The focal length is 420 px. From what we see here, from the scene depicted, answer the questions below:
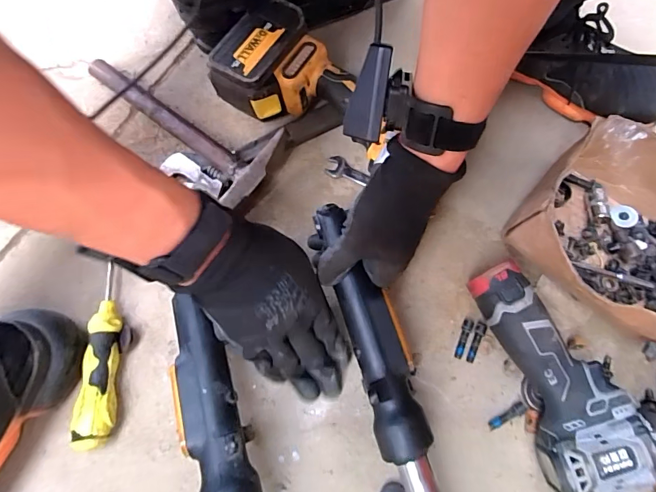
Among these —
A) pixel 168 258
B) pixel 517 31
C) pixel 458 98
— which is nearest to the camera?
pixel 517 31

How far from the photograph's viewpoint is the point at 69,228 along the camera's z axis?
23.2 cm

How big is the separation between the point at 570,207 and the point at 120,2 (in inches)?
25.66

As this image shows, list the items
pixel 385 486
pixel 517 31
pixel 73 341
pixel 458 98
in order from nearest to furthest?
1. pixel 517 31
2. pixel 458 98
3. pixel 385 486
4. pixel 73 341

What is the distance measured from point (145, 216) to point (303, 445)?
0.834 feet

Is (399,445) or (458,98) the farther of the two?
(399,445)

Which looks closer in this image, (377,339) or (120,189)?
(120,189)

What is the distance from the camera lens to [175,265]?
280 millimetres

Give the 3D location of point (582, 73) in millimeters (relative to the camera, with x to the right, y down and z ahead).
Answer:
(275, -186, 399)

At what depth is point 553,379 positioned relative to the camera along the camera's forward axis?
0.35m

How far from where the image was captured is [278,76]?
17.11 inches

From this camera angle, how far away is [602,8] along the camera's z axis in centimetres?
37.8

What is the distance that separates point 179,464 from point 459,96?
0.38 m

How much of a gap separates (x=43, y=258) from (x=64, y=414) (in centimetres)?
16.2

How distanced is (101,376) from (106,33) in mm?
454

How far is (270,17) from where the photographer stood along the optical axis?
0.44 m

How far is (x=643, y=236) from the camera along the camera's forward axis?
1.311 feet

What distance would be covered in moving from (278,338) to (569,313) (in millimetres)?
282

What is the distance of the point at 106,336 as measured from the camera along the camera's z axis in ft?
1.38

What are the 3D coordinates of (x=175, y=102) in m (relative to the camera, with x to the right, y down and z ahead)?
(-0.183, -0.178, 0.517)

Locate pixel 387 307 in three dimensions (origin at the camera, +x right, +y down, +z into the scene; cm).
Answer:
(5.3, 5.1, 36.0)

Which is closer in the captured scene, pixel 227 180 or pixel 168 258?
pixel 168 258

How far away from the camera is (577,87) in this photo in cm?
41.0
